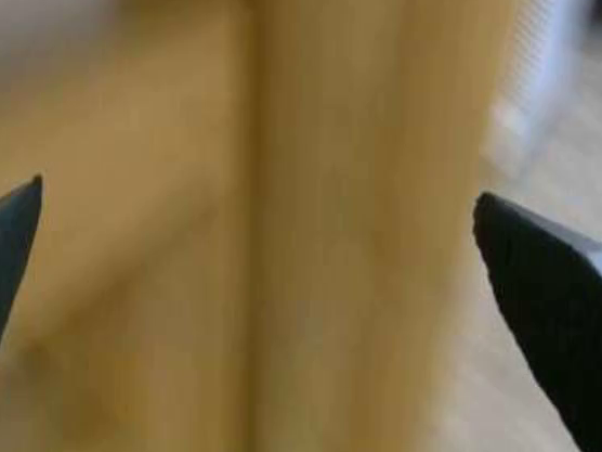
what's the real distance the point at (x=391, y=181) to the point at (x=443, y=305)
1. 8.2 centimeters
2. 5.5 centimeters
1
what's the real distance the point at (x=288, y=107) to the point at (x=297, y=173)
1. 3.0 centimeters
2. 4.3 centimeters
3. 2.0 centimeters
2
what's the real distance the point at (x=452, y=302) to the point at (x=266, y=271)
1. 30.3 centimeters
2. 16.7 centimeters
2
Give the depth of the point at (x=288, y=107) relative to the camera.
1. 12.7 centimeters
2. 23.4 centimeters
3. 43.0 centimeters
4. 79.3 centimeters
3
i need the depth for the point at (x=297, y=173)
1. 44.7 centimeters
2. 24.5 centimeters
1
